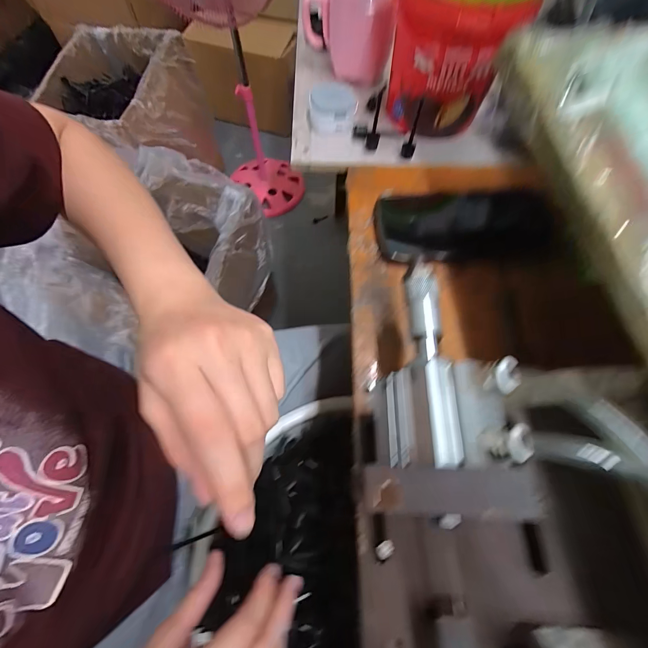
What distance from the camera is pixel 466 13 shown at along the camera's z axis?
0.275 m

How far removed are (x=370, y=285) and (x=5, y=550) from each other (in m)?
0.302

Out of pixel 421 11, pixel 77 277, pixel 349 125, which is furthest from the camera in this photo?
pixel 77 277

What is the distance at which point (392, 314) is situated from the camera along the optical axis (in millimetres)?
289

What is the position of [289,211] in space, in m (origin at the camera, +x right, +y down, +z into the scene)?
(-0.133, -0.435, 1.263)

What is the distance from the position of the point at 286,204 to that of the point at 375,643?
127.0cm

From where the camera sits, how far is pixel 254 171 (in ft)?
4.250

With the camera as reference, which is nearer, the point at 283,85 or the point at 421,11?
the point at 421,11

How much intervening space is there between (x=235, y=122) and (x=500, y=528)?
1.800m

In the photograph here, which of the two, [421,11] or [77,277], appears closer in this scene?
[421,11]

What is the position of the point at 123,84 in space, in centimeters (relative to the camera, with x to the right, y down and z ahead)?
(-63.7, -76.1, 103.4)

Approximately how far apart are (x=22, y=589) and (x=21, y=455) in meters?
0.082

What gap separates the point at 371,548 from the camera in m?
0.201

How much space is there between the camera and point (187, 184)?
2.207ft

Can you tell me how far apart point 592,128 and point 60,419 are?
0.349 metres

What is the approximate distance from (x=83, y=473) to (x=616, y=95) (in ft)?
1.277

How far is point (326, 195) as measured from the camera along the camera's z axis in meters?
1.239

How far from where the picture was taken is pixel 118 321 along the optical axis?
1.905 feet

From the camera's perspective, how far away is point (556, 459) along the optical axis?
0.139 metres

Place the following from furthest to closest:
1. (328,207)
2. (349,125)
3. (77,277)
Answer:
1. (328,207)
2. (77,277)
3. (349,125)

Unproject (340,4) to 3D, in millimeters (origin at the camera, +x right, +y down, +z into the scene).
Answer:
(19, -360, 367)

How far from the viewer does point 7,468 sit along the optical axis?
0.177 m

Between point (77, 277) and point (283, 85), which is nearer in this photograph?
point (77, 277)
